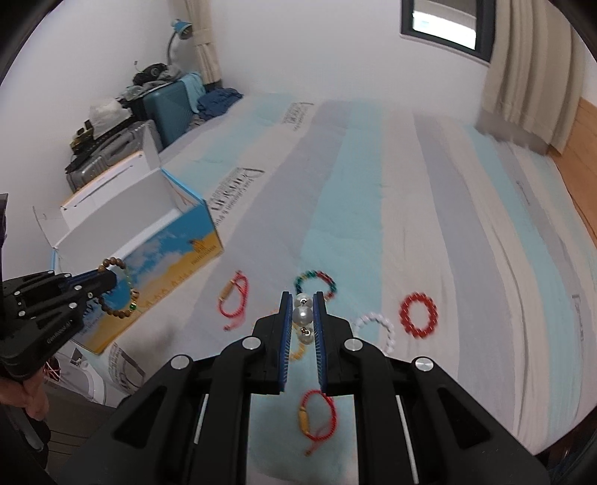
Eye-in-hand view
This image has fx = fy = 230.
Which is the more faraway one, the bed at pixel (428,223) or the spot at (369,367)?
bed at pixel (428,223)
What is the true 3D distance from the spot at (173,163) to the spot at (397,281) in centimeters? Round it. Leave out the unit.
80
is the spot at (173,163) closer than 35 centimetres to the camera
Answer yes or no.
no
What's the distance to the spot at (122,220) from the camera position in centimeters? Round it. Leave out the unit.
41
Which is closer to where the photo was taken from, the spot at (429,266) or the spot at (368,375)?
spot at (368,375)
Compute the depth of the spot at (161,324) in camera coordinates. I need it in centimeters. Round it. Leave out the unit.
31
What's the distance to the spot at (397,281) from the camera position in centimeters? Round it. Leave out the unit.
37
